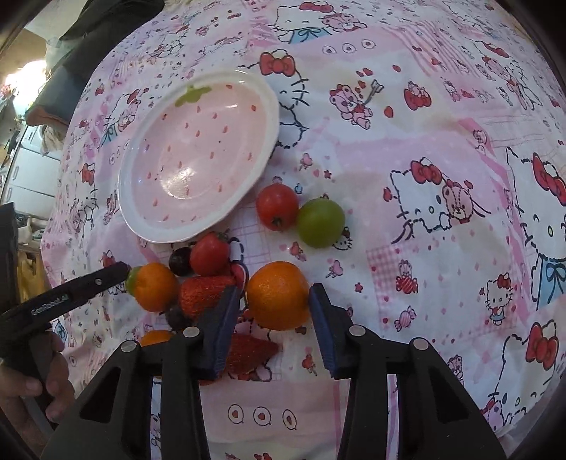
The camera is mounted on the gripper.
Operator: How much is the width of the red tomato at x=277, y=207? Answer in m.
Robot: A grasp on the red tomato at x=277, y=207 requires a jaw opening of about 0.029 m.
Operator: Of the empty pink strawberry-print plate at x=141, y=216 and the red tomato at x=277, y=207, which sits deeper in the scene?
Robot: Ranking the empty pink strawberry-print plate at x=141, y=216 and the red tomato at x=277, y=207 by depth, the farther comes out as the empty pink strawberry-print plate.
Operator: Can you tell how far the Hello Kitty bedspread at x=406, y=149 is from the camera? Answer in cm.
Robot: The distance from the camera to the Hello Kitty bedspread at x=406, y=149 is 13.0 cm.
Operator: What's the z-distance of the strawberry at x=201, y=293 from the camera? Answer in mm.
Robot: The range from the camera to the strawberry at x=201, y=293 is 145 mm.
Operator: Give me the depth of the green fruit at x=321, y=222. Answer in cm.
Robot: Seen from the camera, the green fruit at x=321, y=222 lies at a depth of 13.1 cm.
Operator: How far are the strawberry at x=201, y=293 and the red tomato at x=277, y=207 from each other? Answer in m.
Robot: The vector from the strawberry at x=201, y=293 to the red tomato at x=277, y=207 has a length of 0.080 m.
